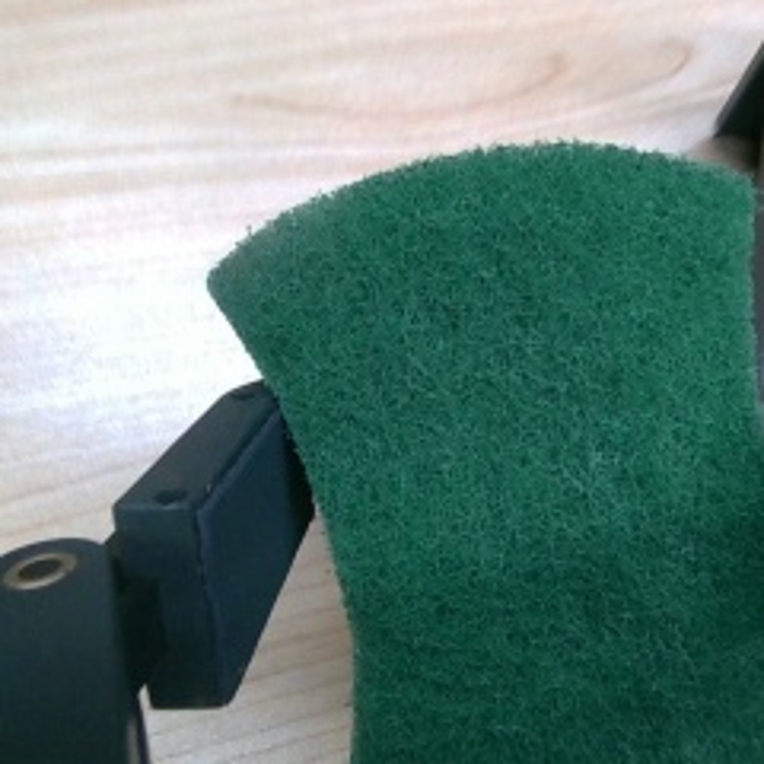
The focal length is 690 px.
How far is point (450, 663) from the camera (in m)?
0.08
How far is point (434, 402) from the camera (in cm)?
7.7
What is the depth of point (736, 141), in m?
0.21
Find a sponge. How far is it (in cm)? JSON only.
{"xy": [488, 310], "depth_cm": 7.6}
